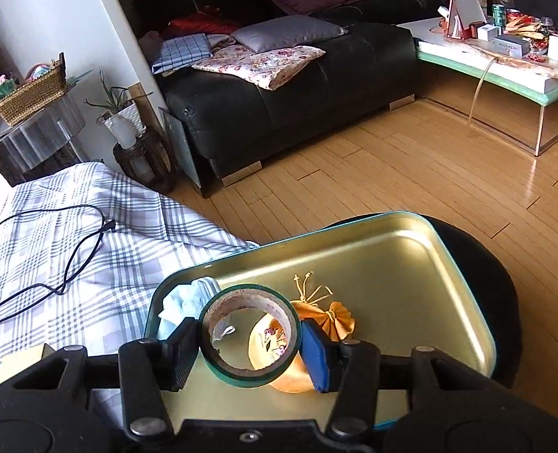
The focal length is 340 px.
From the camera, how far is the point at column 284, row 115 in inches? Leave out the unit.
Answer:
44.9
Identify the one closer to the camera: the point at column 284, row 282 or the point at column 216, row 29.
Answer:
point at column 284, row 282
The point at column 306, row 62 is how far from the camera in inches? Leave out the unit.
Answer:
42.0
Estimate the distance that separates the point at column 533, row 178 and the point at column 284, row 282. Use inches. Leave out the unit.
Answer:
40.0
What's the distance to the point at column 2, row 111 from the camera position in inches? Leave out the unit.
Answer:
27.7
